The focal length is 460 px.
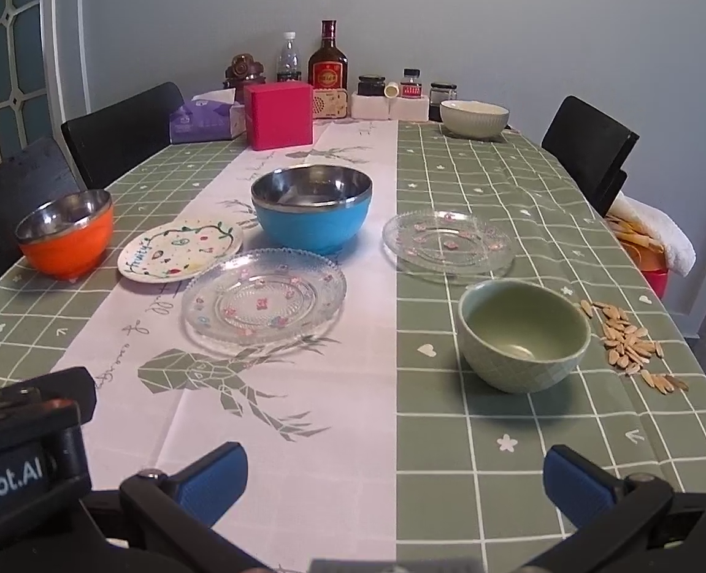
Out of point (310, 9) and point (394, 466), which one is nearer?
point (394, 466)

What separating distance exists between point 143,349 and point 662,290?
1.115m

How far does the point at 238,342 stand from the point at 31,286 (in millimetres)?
306

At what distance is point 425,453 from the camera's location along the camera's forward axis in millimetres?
266

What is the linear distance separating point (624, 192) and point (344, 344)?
46.10 inches

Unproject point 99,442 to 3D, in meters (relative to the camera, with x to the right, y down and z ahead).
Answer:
(-0.178, 0.101, 0.269)

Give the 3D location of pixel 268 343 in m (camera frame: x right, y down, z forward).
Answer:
(-0.067, 0.044, 0.357)

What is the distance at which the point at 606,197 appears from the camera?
0.653m

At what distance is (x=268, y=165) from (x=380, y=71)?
51.1 cm

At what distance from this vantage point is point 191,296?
0.408 m

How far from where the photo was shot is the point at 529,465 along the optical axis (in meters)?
0.255

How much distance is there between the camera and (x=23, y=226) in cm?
43.3

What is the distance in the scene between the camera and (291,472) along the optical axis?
0.255 meters

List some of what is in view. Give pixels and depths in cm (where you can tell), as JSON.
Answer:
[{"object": "glass plate", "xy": [265, 300]}, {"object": "green bowl", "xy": [524, 337], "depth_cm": 33.9}]

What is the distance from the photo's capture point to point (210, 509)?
0.099 metres

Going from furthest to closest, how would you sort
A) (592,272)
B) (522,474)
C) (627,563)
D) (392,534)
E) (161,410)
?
1. (592,272)
2. (161,410)
3. (522,474)
4. (392,534)
5. (627,563)

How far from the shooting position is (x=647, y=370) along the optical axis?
32.5 centimetres

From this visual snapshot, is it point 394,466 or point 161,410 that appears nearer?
point 394,466
